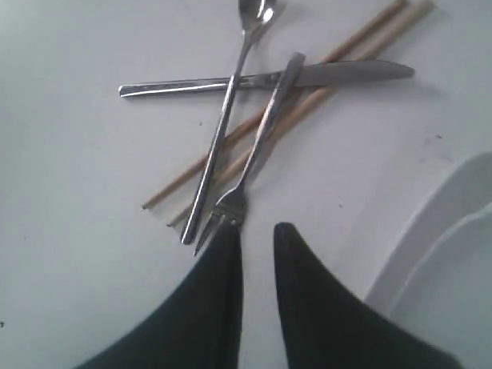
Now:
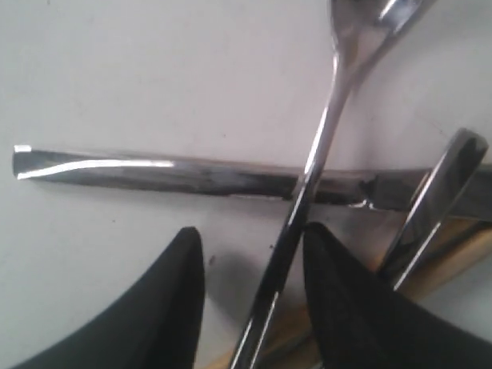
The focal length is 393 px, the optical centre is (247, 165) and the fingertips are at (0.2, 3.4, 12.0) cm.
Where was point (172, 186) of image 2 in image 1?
[181, 91]
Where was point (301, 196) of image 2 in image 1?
[230, 87]
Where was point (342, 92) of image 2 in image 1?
[247, 45]
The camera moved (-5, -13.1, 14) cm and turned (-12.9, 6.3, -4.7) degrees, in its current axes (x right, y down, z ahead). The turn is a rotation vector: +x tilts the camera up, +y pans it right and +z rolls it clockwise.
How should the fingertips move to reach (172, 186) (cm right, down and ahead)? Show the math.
Match in image 1: (181, 91)
Lens distortion: small
With the camera's turn undone = (181, 91) rotated by (12.9, -6.3, 4.7) degrees = (140, -17)
Disparity in y = -17 − 186 = -203 px
Pixels from centre = -17 − 165 = -182 px
Depth = (focal length × move down − pixels from centre × move ahead) / disparity = (393 × (-13.1) − (-182) × 14) / (-203) = (-5148.3 − (-2548)) / (-203) = -2600.3 / (-203) = 12.8 cm
Right of the camera = (x − centre x) × depth / focal length = (172 − 247) × 12.8 / 393 = -2.4 cm
Down from the camera = (y − centre y) × depth / focal length = (186 − 165) × 12.8 / 393 = 0.7 cm
Offset = (right, down, depth) − fingertips = (-2.4, 0.7, 12.8) − (0.2, 3.4, 12.0) = (-2.6, -2.7, 0.8) cm
Would closing now pinch that exact spot? no
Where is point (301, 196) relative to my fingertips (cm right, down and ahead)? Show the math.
Match in image 1: (230, 87)
Lens distortion: small
With the camera's turn undone = (230, 87) rotated by (12.9, -6.3, 4.7) degrees = (194, -16)
Disparity in y = -16 − 196 = -212 px
Pixels from centre = -16 − 165 = -181 px
Depth = (focal length × move down − pixels from centre × move ahead) / disparity = (393 × (-13.1) − (-181) × 14) / (-212) = (-5148.3 − (-2534)) / (-212) = -2614.3 / (-212) = 12.3 cm
Right of the camera = (x − centre x) × depth / focal length = (301 − 247) × 12.3 / 393 = 1.7 cm
Down from the camera = (y − centre y) × depth / focal length = (196 − 165) × 12.3 / 393 = 1.0 cm
Offset = (right, down, depth) − fingertips = (1.7, 1.0, 12.3) − (0.2, 3.4, 12.0) = (1.5, -2.4, 0.3) cm
Would closing now pinch that exact spot? no
